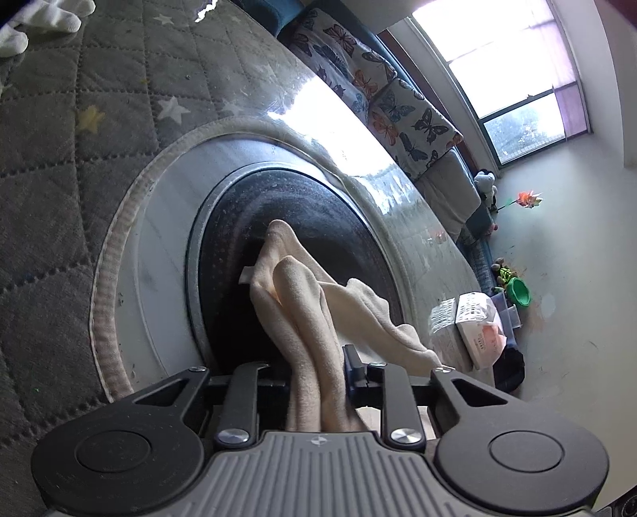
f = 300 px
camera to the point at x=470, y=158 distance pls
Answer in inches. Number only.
89.6
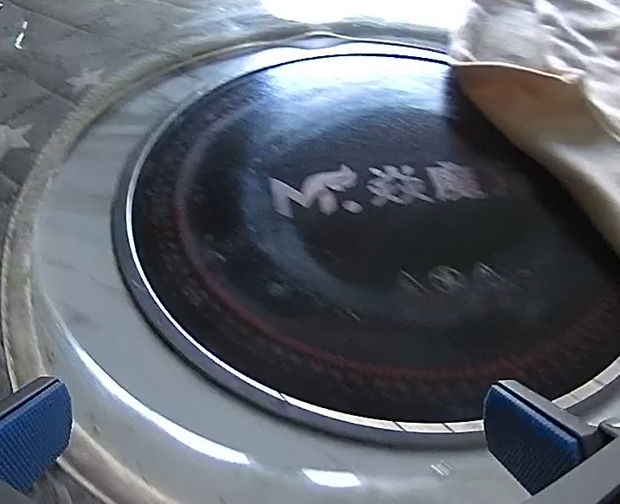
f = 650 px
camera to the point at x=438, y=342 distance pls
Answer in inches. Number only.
8.2
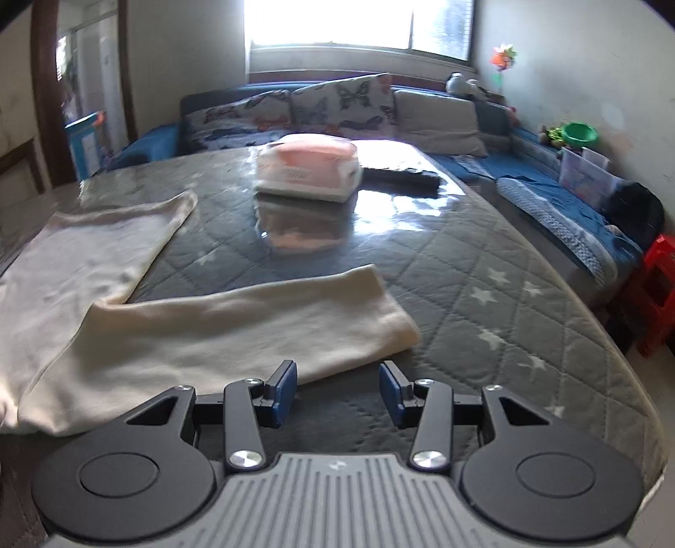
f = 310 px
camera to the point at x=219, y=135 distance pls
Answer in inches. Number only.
57.3
